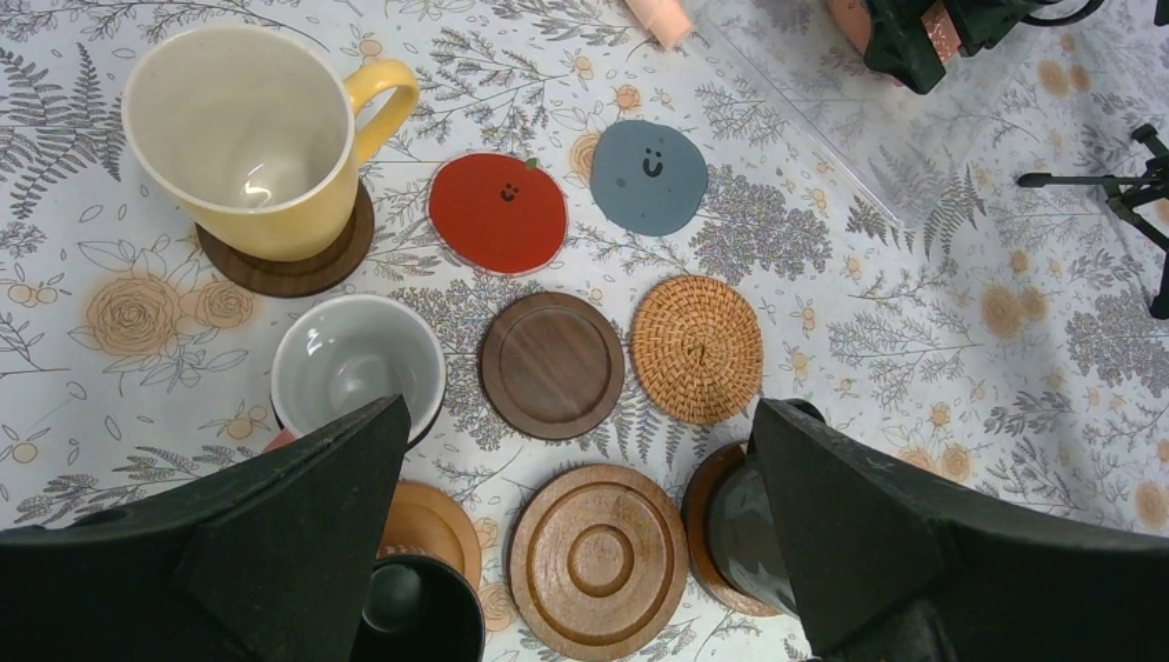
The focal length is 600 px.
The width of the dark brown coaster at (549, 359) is 3.5 in.
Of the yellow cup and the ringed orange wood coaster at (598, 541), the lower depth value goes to the yellow cup.
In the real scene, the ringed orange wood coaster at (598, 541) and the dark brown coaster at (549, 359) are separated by 4.4 in, point to point.
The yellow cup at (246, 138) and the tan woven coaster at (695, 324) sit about 11.0 in from each other.
